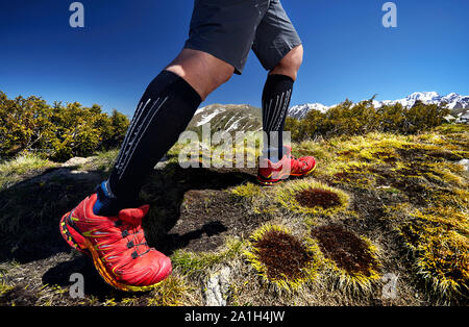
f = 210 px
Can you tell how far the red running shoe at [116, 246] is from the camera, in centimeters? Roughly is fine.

I'd say 49 centimeters.

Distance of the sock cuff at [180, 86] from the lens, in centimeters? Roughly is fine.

It's 45 centimeters away.

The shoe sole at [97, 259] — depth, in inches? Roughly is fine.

19 inches.

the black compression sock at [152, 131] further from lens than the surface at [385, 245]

No

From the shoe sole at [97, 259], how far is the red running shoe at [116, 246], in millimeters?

My estimate is 54 millimeters.

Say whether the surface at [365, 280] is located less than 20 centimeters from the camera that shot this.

No

